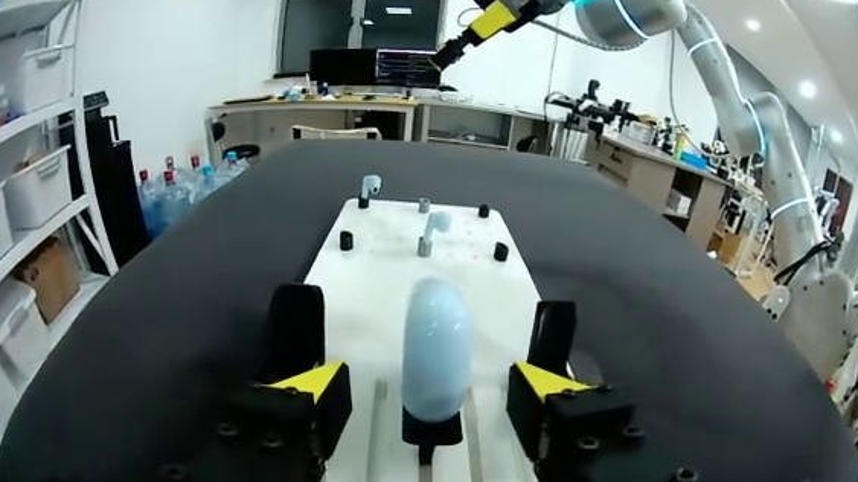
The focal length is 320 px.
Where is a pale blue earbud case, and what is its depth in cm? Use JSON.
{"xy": [436, 337], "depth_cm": 9.7}
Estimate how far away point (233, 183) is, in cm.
37.3
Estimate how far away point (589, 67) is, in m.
2.30
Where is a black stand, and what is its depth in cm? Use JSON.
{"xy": [433, 430], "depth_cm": 9.6}
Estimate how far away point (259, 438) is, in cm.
6.1
